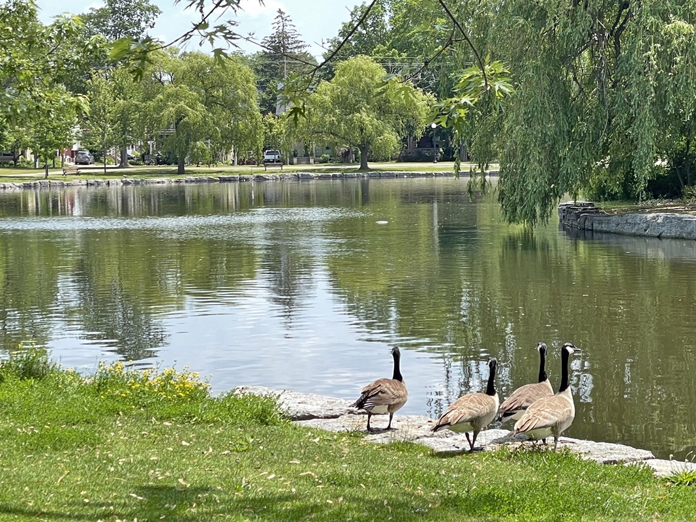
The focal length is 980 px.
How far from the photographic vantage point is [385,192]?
6233cm

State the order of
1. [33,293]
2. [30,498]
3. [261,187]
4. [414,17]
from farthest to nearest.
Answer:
1. [261,187]
2. [414,17]
3. [33,293]
4. [30,498]

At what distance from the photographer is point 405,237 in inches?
1323

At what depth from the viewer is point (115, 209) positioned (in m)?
50.2

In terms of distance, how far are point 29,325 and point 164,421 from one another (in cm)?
915

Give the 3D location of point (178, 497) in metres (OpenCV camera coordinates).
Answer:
(-1.24, 1.73, 7.16)

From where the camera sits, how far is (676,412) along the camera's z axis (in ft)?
40.7

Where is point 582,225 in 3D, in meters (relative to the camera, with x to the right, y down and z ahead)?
(8.25, -1.25, 34.48)

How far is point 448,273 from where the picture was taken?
24.6 m

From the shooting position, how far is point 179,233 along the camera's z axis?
3644cm

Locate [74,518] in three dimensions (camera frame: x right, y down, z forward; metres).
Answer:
(-1.83, 1.72, 6.53)

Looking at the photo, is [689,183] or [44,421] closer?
[44,421]

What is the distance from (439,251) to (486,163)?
6070mm

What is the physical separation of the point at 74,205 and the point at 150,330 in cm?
3811

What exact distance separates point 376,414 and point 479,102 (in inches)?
920

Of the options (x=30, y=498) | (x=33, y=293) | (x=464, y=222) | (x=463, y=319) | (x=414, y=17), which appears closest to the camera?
(x=30, y=498)

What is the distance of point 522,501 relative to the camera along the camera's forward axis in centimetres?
727

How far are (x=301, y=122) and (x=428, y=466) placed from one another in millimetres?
63474

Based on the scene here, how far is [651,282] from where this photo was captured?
2236 centimetres

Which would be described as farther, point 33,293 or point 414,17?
point 414,17

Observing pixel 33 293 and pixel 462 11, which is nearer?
pixel 33 293

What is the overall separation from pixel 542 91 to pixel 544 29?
1855mm

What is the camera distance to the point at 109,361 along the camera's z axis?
1554cm
